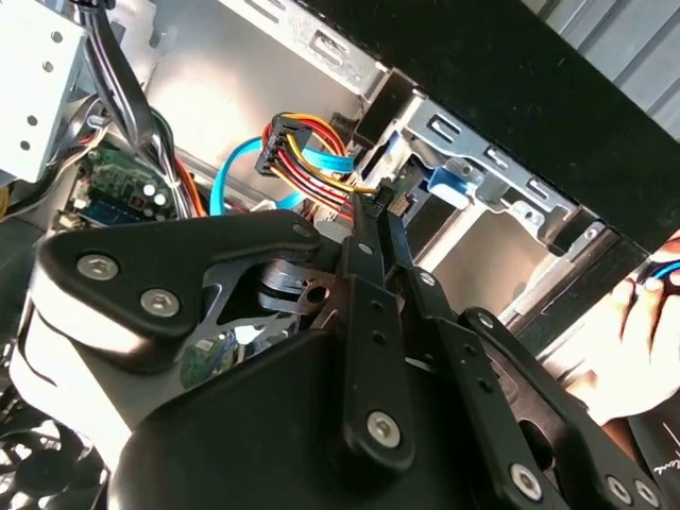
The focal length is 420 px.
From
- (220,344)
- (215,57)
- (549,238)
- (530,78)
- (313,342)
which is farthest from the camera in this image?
(220,344)

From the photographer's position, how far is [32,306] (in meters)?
0.071

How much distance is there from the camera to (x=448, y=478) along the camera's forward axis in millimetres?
69

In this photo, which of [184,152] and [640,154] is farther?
[184,152]

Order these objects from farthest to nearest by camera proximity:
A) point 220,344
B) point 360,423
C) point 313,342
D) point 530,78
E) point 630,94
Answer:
point 220,344 → point 630,94 → point 530,78 → point 313,342 → point 360,423

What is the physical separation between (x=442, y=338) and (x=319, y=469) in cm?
4.4

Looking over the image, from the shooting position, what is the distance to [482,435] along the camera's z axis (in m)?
0.071

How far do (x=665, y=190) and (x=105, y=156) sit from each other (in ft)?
1.064

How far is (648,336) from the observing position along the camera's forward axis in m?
0.367

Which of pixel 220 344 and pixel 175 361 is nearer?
pixel 175 361

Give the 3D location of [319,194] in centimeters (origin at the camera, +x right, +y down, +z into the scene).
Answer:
(-0.8, -2.3, 16.5)

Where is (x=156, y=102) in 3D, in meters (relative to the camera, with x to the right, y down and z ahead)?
(-0.130, -0.107, 0.298)

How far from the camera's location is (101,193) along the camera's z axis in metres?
0.309

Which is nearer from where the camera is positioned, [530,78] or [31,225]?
[530,78]

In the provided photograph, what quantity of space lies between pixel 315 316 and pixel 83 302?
62 mm

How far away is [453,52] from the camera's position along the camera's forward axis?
128 millimetres

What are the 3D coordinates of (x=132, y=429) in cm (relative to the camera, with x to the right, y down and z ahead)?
(-3.0, 2.6, 6.1)

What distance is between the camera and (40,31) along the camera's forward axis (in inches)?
5.08

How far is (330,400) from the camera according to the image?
71 millimetres

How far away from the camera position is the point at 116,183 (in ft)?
1.007

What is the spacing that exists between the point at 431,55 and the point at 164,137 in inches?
6.57

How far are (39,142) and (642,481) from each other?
19.6cm

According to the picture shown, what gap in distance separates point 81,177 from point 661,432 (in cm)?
67.2
